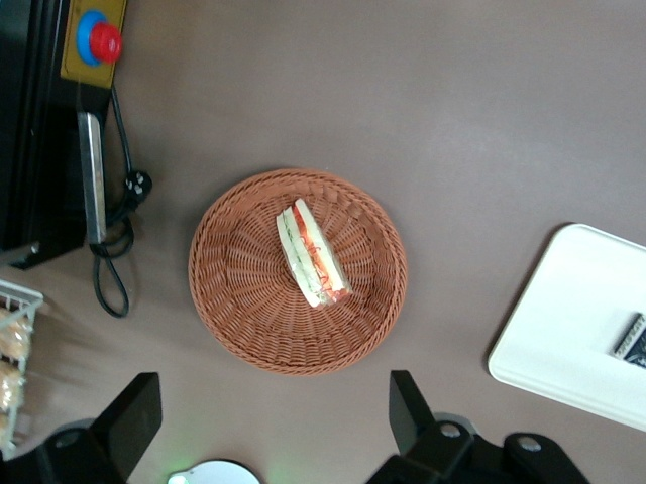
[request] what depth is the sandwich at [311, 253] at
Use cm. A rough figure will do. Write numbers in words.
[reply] forty-seven centimetres
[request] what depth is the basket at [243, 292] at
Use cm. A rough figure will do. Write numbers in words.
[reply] fifty-eight centimetres
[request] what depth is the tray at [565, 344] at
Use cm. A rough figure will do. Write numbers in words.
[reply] sixty centimetres
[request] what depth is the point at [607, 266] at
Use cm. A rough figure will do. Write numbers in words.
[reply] fifty-six centimetres
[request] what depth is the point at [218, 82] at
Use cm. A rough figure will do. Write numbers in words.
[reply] fifty-two centimetres
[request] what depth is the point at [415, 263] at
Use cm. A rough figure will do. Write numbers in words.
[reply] fifty-eight centimetres
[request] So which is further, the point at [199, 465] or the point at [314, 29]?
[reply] the point at [199, 465]
